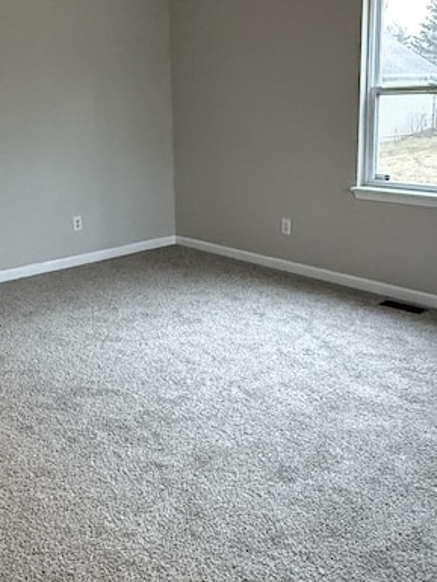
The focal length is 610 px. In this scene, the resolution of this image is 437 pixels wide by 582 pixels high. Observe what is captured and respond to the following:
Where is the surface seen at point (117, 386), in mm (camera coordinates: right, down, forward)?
(-491, 438, 2931)

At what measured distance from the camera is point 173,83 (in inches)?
205

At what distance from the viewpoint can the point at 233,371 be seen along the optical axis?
3.12 meters

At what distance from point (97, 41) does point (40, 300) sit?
2.15 m

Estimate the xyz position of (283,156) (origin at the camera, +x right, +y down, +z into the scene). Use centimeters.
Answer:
(47, -102, 457)

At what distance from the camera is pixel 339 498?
86.1 inches

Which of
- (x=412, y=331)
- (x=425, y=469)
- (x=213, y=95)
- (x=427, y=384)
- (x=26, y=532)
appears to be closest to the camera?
(x=26, y=532)

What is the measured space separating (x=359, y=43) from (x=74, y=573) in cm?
345

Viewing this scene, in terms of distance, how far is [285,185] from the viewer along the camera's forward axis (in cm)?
461

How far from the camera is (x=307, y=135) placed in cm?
437

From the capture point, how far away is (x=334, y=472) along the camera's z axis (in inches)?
91.6

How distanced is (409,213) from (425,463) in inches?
78.6

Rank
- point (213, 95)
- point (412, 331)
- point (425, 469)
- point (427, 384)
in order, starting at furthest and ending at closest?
point (213, 95), point (412, 331), point (427, 384), point (425, 469)

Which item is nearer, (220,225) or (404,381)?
(404,381)

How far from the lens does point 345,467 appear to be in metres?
2.36

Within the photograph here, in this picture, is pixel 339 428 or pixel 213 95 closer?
pixel 339 428

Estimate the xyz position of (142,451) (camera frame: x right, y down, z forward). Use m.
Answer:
(-0.30, 0.60, 2.41)

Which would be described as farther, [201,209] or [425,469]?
[201,209]

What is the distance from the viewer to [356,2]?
386 centimetres

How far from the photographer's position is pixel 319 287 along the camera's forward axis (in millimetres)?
4404

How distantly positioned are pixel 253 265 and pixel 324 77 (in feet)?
5.08

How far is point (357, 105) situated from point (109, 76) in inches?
79.0

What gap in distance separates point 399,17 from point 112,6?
7.34 feet
